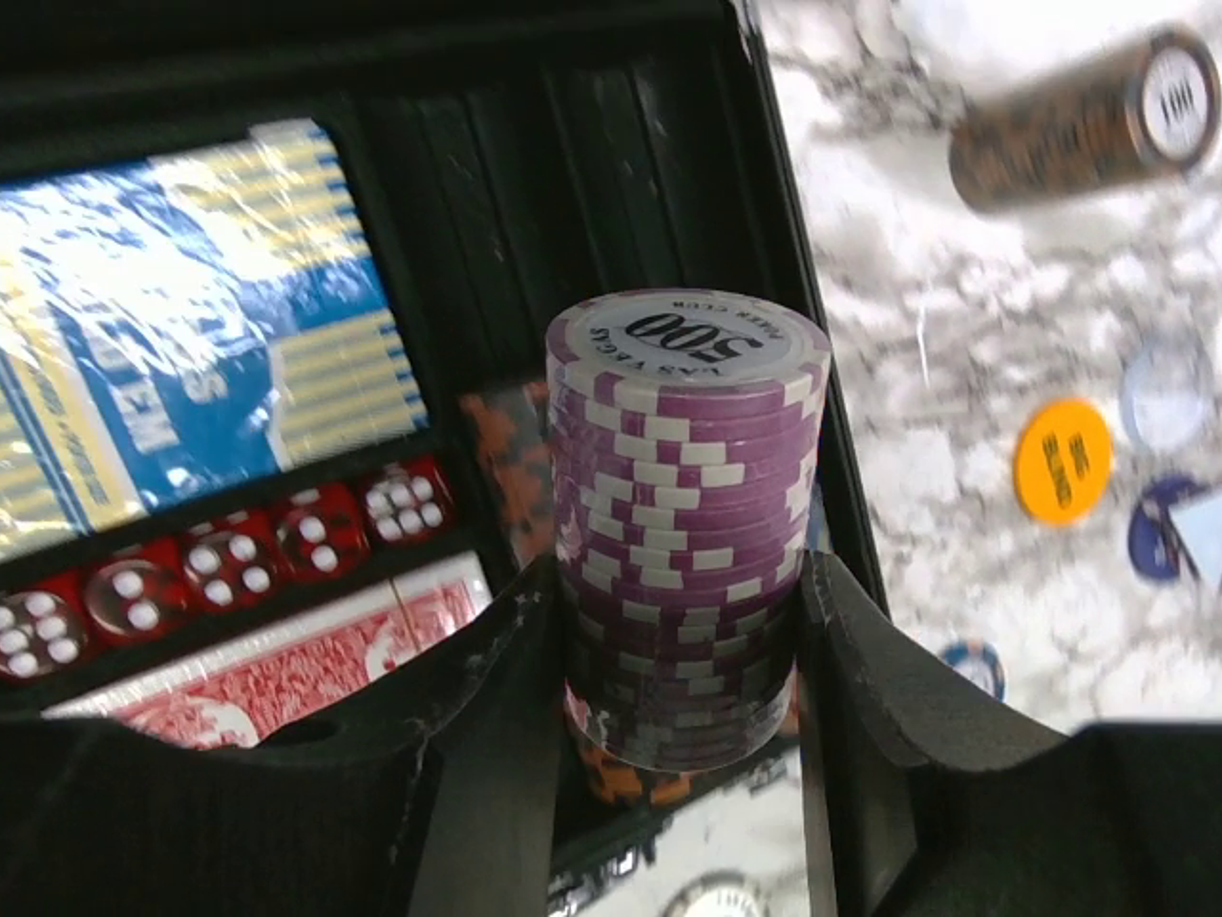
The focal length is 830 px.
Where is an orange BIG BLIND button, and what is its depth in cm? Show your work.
Location: (1064, 447)
Endpoints: (1063, 400), (1063, 524)
Apparent span = 524 - 400 = 124 px
Real span ≈ 4.8 cm
Distance from the camera = focal length × real span / apparent span = 830 × 4.8 / 124 = 32.1 cm
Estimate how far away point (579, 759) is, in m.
0.214
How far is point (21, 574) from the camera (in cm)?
15.9
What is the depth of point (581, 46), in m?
0.187
